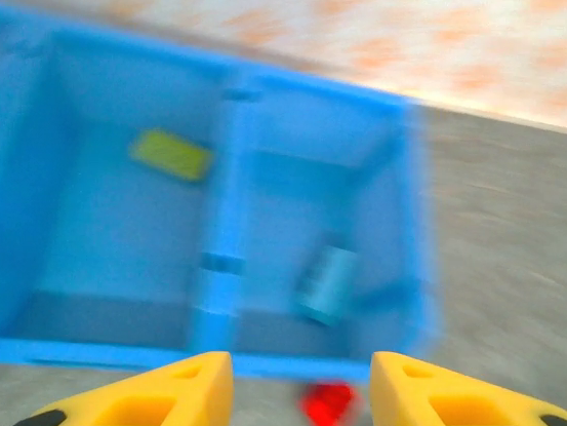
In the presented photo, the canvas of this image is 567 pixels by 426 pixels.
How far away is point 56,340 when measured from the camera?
12.50 inches

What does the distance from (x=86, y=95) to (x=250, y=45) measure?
0.645ft

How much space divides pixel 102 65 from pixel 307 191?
0.712 ft

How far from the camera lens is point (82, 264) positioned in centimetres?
34.2

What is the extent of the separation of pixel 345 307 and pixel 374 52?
0.299 metres

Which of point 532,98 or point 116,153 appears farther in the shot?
point 532,98

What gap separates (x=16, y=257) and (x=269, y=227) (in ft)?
0.677

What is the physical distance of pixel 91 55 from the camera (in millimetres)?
319

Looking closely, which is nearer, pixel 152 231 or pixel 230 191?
pixel 230 191

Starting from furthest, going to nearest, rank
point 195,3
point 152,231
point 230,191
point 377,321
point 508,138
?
point 508,138, point 195,3, point 152,231, point 377,321, point 230,191

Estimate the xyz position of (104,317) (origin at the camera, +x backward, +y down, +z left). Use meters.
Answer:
(-0.331, 0.086, 0.147)

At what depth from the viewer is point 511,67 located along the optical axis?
1.612 feet

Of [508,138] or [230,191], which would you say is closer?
[230,191]

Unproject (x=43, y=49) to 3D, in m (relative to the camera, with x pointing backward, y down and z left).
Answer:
(-0.288, -0.114, 0.168)

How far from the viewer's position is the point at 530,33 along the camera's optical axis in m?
0.444

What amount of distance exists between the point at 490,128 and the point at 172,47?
0.425 metres

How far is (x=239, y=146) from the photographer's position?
296mm

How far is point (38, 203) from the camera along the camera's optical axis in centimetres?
30.9

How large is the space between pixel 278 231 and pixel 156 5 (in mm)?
268

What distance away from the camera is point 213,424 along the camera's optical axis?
76mm

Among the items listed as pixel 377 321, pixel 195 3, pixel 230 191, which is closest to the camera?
pixel 230 191

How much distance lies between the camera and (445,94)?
1.748 ft

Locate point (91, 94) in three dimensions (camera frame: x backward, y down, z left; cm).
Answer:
(-36.0, -10.4, 16.9)
